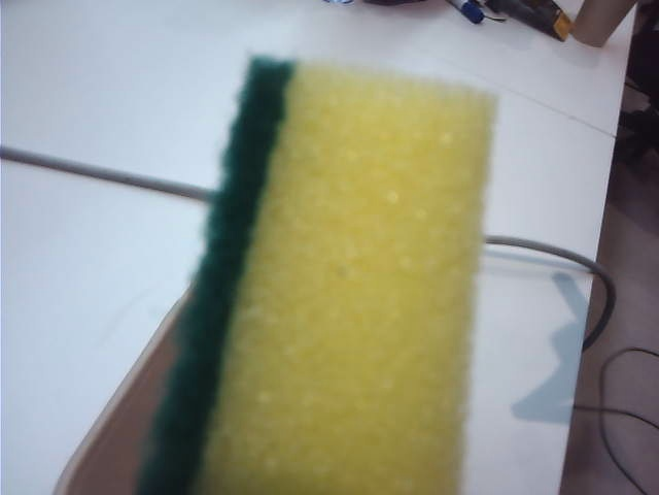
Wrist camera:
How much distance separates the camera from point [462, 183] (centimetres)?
41.6 cm

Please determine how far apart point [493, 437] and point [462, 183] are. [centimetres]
22.0 cm

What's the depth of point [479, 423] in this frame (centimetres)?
28.1 cm

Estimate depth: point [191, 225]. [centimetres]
32.3 cm

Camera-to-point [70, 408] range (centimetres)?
23.5 cm

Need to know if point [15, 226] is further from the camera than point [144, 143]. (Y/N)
N

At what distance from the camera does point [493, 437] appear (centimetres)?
27.8 cm

